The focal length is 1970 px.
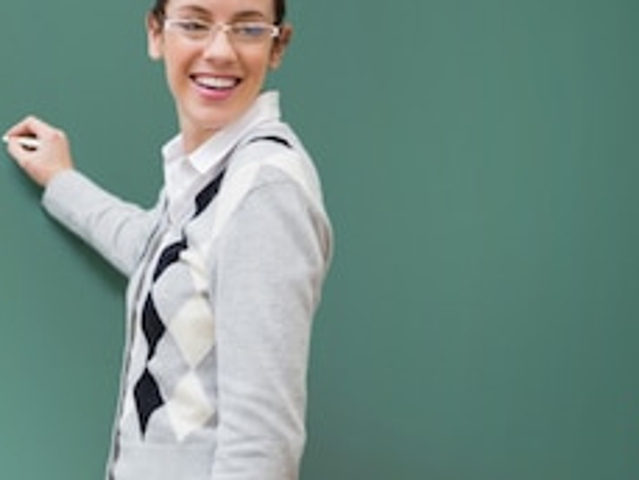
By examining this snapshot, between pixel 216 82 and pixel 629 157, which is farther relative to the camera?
pixel 629 157

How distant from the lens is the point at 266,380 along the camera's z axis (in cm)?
252

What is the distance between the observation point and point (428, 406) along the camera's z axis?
318 cm

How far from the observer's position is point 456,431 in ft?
10.4

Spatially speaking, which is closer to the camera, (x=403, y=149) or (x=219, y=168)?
(x=219, y=168)

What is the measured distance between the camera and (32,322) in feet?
10.2

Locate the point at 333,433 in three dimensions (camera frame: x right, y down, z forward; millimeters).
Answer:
(23, 309, 3150)

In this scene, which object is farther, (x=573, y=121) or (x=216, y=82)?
(x=573, y=121)

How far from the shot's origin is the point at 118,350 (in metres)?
3.11

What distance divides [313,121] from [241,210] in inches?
25.7

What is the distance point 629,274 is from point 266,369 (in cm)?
95

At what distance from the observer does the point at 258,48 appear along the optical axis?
112 inches

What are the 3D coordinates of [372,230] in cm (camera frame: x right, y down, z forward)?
(9, -2, 322)

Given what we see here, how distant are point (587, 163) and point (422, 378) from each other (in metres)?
0.46

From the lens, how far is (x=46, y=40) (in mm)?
3205

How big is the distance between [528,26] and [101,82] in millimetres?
718

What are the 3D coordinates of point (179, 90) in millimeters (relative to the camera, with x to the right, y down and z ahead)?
(-200, -214, 2837)

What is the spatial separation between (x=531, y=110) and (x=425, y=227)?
27 centimetres

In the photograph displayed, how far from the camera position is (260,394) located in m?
2.51

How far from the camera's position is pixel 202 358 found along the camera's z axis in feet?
8.64

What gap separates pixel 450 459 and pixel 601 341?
1.03ft
